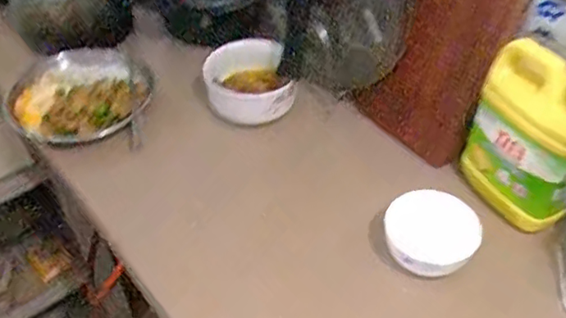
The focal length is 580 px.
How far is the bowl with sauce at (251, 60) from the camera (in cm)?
90.0
